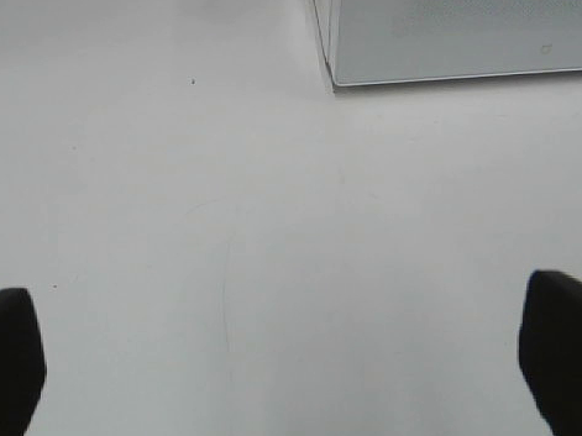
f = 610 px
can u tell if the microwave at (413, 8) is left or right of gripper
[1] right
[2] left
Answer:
[1]
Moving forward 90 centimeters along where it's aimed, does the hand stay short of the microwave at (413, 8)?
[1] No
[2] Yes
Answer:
[1]
